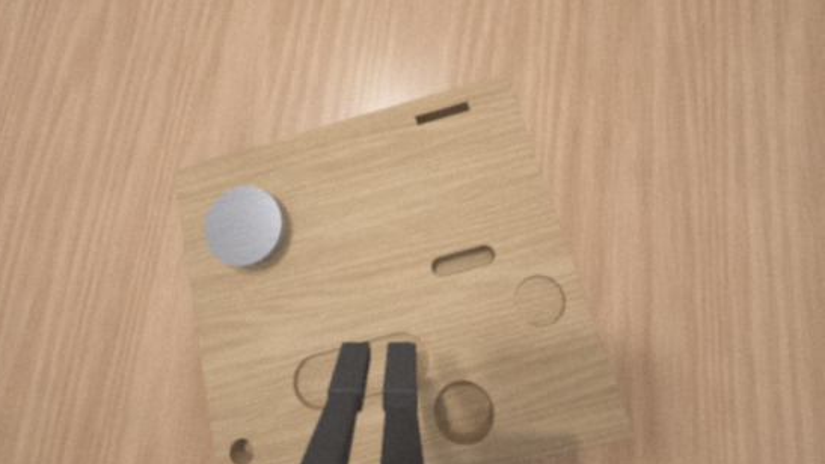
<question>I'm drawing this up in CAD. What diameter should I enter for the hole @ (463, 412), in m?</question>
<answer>0.03 meters</answer>
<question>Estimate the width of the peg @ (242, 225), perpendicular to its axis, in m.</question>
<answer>0.04 meters</answer>
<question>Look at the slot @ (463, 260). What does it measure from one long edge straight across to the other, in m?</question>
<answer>0.01 meters</answer>
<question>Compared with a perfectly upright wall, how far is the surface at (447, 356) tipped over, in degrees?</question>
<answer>90°</answer>
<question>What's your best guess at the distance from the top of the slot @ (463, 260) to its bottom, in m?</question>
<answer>0.01 meters</answer>
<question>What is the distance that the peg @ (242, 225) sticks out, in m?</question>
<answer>0.01 meters</answer>
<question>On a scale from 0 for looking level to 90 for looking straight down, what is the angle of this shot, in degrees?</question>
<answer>84°</answer>
